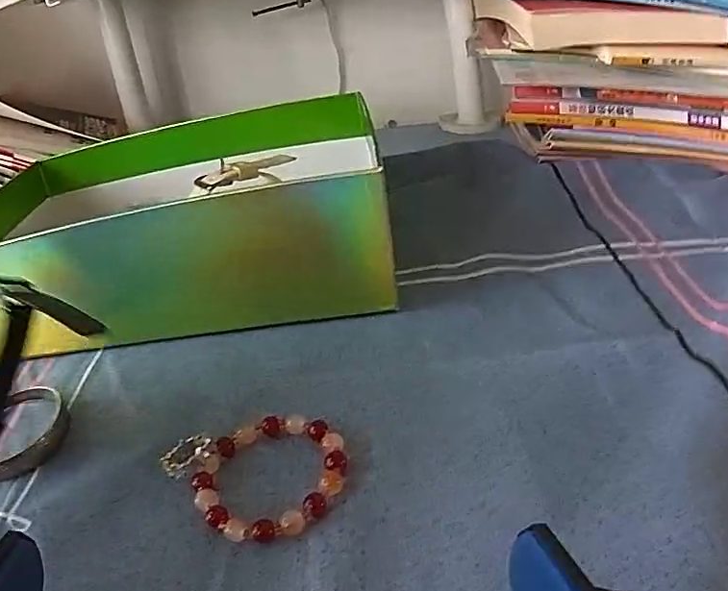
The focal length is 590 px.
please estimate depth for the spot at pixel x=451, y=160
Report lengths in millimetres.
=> Roughly 469 millimetres.
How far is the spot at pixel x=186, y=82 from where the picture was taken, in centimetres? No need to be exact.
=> Roughly 63 centimetres.
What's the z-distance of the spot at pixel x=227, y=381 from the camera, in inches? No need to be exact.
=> Roughly 10 inches.
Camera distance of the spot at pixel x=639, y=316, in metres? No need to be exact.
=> Roughly 0.27 metres.
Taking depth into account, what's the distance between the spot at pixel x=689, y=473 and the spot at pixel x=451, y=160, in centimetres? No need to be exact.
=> Roughly 34 centimetres.
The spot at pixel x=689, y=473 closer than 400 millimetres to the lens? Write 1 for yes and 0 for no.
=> 1
